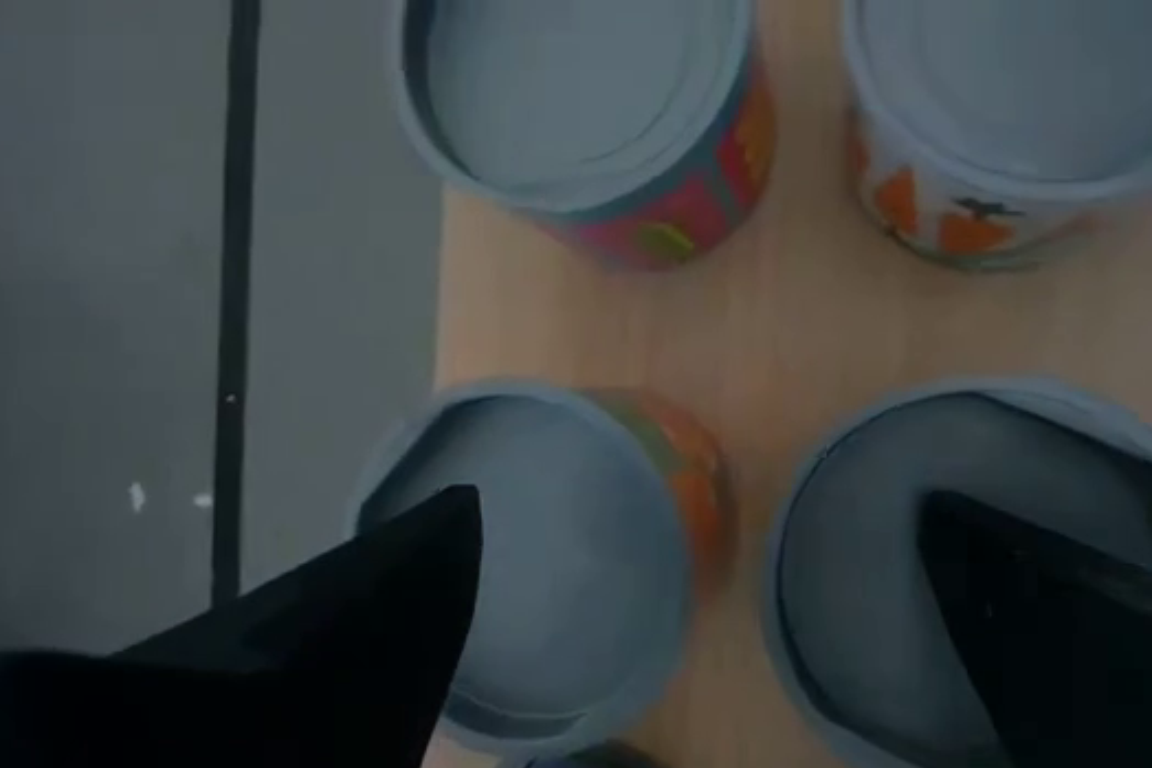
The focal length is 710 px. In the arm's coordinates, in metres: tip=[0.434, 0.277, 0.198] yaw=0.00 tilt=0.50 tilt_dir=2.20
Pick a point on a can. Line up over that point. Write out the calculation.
Can: at (594, 469)
Where the gripper would land: (773, 501)
Error right in the picture ≈ -0.018 m
Error up in the picture ≈ 0.009 m
Picture right, in the arm's axes = (cos(yaw), sin(yaw)) = (cos(0.00), sin(0.00)) = (1.000, 0.000)
Picture up, in the arm's axes = (-sin(yaw), cos(yaw)) = (0.000, 1.000)
Move = error right · picture right + error up · picture up = -0.018 · (1.000, 0.000) + 0.009 · (0.000, 1.000) = (-0.018, 0.009) m
New position = tip + move = (0.434, 0.277) + (-0.018, 0.009) = (0.416, 0.286) m
Length of the move = √((-0.018)² + 0.009²) = 0.02012 m
Lined up before moving (within 0.02 m)? 0.02012 ≥ 0.02, so no
